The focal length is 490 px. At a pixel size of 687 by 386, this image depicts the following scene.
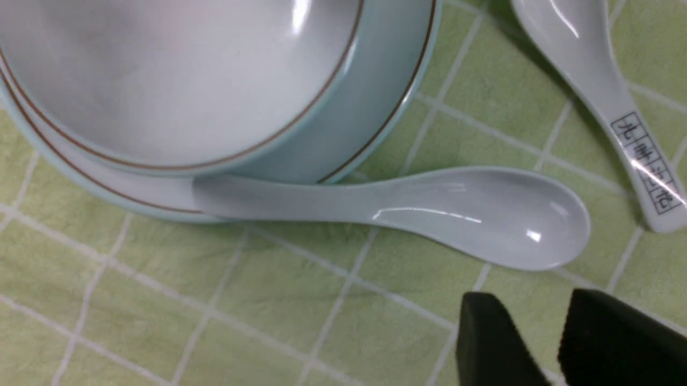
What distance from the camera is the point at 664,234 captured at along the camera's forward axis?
0.195m

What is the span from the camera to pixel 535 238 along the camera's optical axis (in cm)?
19.2

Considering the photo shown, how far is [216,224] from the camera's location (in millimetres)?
210

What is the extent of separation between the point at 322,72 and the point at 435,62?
0.047 m

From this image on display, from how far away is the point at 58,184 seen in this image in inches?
8.41

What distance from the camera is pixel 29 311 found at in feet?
0.707

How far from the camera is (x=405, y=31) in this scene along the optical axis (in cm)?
18.8

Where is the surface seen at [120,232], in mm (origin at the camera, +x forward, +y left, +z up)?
(212, 101, -13)

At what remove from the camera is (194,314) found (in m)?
0.211

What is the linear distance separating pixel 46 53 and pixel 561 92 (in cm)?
20.9

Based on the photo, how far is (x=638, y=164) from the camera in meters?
0.191

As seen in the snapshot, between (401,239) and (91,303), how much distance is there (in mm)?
138

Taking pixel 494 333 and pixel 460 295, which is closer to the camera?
pixel 494 333

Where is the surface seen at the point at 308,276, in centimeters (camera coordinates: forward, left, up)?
(20.8, 1.9, -3.2)

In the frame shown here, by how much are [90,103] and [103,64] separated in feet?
0.057

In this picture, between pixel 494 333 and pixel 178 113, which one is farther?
pixel 178 113

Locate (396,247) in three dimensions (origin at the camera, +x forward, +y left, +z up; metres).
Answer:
(0.205, -0.018, -0.019)

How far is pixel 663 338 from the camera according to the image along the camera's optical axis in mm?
86

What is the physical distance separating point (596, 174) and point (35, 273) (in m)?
0.243

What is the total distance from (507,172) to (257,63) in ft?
0.359
